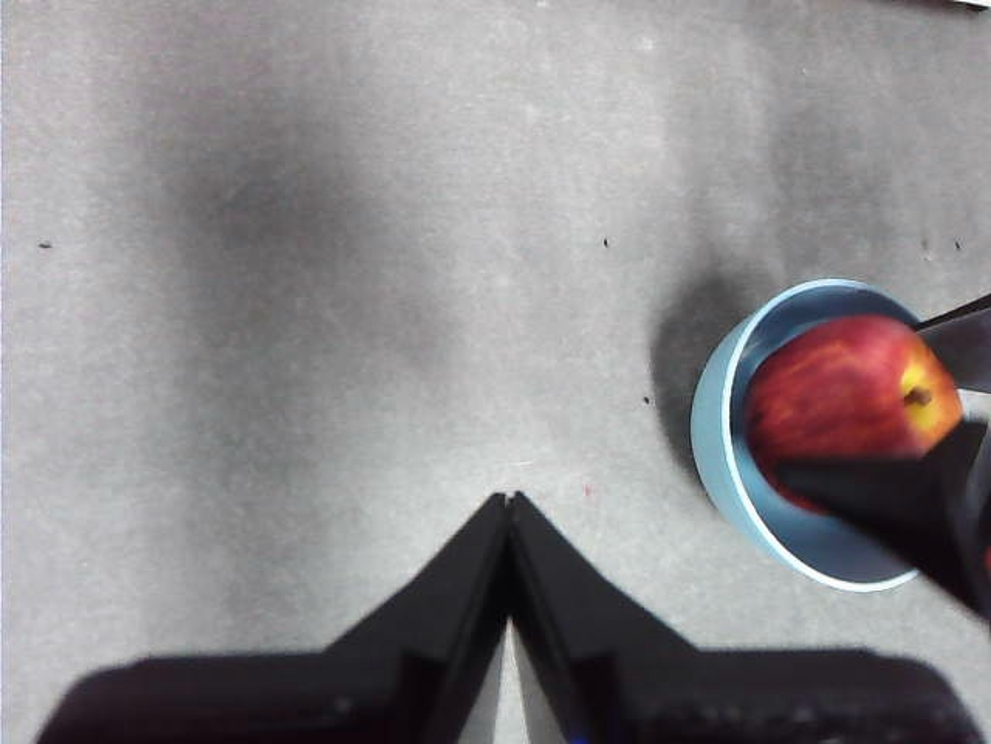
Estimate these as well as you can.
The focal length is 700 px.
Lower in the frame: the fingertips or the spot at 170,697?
the spot at 170,697

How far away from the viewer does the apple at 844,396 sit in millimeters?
244

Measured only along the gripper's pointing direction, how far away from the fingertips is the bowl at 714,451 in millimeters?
120

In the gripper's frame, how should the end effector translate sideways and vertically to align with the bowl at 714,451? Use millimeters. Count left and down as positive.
[-77, 47]

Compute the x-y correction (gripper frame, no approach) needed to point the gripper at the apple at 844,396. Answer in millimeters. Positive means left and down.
[-117, 21]

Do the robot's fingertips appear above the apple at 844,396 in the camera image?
no

